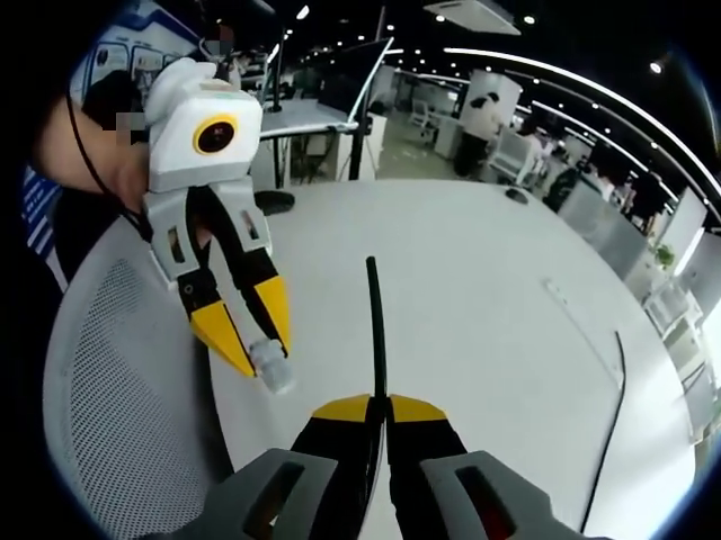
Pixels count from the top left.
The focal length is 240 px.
Query: What's the straight distance from pixel (x=504, y=339) over to pixel (x=521, y=108)?
(1) 301.8 cm
(2) 605.9 cm
Result: 2
Query: Depth to pixel (x=208, y=126), please.
(1) 4.7 cm
(2) 2.6 cm
(3) 8.6 cm
(4) 1.4 cm
Result: 3
Query: Which has the larger depth value, pixel (x=484, y=334) or pixel (x=521, y=108)?
(1) pixel (x=521, y=108)
(2) pixel (x=484, y=334)
Result: 1
Query: How far from the camera would you say pixel (x=322, y=295) is?
(1) 60.4 cm
(2) 7.7 cm
(3) 15.3 cm
(4) 30.4 cm
Result: 4
Query: What's the distance between pixel (x=505, y=246) and pixel (x=484, y=334)?
(1) 12.9 cm
(2) 27.5 cm
Result: 2
Query: depth of pixel (x=505, y=246)
(1) 181.3 cm
(2) 24.5 cm
(3) 93.0 cm
(4) 47.7 cm
Result: 4
Query: What's the distance to pixel (x=504, y=339) from the camera position?
(1) 54.4 cm
(2) 29.6 cm
Result: 2
Query: Camera distance of pixel (x=198, y=371)?
(1) 12.4 cm
(2) 20.4 cm
(3) 33.8 cm
(4) 55.8 cm
Result: 2
